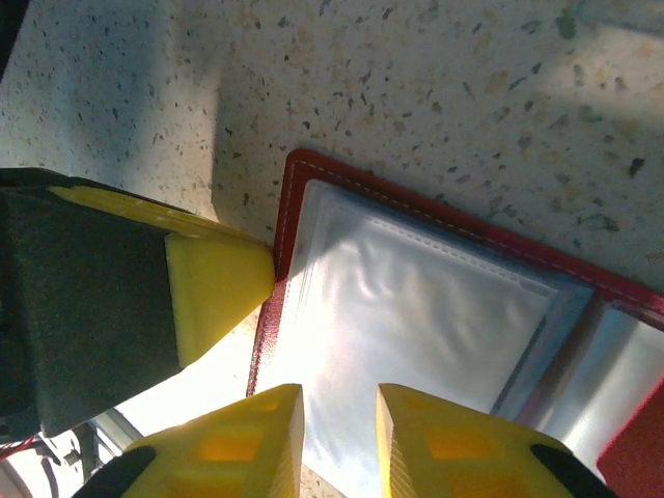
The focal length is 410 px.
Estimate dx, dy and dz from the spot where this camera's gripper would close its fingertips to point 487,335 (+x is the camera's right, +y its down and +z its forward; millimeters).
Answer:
(36, -14, 6)

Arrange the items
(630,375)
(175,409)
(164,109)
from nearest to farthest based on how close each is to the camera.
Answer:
(630,375) → (164,109) → (175,409)

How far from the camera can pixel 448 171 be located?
0.312ft

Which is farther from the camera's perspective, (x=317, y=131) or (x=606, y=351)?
(x=317, y=131)

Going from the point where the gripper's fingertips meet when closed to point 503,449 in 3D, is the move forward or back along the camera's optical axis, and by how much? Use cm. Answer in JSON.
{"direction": "back", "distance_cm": 3.1}

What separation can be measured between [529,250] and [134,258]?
3.55 inches

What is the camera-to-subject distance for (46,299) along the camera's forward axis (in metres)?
0.090

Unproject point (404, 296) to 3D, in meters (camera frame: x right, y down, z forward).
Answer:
(0.019, 0.012, 0.109)

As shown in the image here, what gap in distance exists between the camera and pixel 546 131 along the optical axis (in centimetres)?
8.2

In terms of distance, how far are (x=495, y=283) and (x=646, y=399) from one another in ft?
0.122

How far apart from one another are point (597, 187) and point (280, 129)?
8.1cm

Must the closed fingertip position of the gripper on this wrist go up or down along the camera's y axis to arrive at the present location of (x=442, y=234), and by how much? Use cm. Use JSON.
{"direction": "up", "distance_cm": 3.9}

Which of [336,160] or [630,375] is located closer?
[630,375]

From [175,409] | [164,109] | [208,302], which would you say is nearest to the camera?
[208,302]

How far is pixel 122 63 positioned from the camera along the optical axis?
14.7 centimetres

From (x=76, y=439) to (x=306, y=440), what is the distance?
246 millimetres

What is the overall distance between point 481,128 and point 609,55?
0.025 m

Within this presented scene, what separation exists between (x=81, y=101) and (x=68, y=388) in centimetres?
13.0

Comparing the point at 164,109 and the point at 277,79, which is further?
the point at 164,109

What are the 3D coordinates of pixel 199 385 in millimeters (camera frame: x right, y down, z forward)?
(-63, 62, 191)

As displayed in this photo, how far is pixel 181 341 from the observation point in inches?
4.00

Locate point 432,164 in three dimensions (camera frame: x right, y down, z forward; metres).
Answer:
(0.023, -0.021, 0.097)

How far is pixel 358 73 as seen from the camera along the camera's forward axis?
100 millimetres

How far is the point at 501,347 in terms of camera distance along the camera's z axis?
0.098 meters

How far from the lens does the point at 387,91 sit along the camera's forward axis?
0.097 meters

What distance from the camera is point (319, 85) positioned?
0.107 meters

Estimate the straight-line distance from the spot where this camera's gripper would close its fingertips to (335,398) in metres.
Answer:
0.047
